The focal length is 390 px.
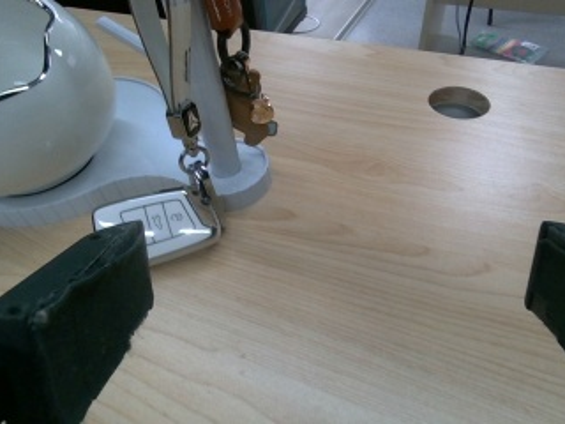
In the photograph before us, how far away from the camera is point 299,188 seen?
26.0cm

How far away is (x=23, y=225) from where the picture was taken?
0.854 feet

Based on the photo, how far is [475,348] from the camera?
0.17m

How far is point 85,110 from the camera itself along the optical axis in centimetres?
23.1

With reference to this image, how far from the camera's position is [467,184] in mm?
246

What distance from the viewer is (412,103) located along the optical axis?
31.4 centimetres

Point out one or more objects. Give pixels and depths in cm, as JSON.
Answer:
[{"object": "fob", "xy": [158, 227], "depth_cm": 21.6}, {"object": "brown key charm", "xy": [248, 99], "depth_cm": 23.2}]

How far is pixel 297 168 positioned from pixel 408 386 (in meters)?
0.16

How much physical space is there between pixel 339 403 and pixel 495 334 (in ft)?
0.27

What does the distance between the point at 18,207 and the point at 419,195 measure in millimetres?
257

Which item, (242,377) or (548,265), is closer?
(548,265)

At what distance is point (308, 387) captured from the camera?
0.17 metres

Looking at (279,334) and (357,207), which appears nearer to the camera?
(279,334)

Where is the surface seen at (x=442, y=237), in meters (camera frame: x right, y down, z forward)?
(0.094, 0.015, 0.220)

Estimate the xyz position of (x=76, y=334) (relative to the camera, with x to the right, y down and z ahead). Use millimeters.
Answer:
(-33, 20, 64)

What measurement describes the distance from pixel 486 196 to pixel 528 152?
6.0cm

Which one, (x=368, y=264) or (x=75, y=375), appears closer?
(x=75, y=375)

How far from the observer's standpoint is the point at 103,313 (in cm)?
7.1
